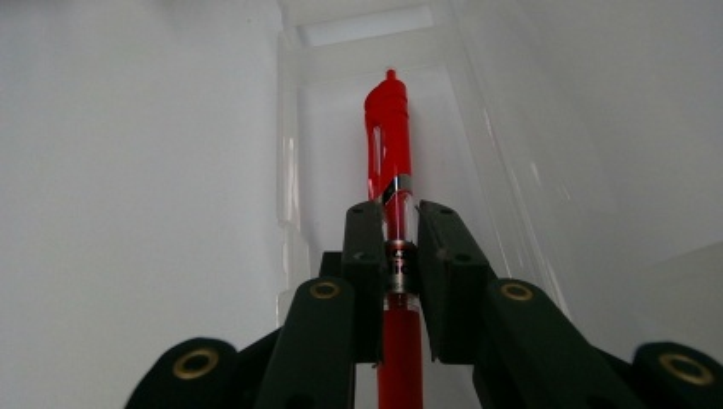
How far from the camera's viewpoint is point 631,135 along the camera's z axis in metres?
0.136

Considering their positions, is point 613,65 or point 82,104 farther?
point 82,104

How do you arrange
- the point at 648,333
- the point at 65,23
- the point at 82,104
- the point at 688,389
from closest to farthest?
1. the point at 688,389
2. the point at 648,333
3. the point at 82,104
4. the point at 65,23

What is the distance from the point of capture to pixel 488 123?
0.146 meters

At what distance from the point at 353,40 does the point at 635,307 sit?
0.502 feet

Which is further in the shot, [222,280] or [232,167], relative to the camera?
[232,167]

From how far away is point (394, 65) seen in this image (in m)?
0.165

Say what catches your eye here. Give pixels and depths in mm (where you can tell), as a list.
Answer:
- clear plastic box [294, 186]
- red pen [391, 135]: 116 mm

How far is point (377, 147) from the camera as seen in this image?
0.391 ft

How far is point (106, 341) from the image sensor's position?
0.410 feet

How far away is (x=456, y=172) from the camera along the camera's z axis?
0.138 metres

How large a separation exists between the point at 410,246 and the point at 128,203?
0.120 meters

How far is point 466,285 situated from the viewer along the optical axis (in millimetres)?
70

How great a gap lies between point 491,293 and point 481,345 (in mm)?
12

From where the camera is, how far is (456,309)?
0.235 feet

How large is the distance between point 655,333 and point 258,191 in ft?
0.452

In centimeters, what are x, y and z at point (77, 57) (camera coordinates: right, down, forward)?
(-14.9, -7.8, 19.4)

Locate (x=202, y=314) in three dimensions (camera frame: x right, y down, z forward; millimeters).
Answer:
(-54, 37, 125)
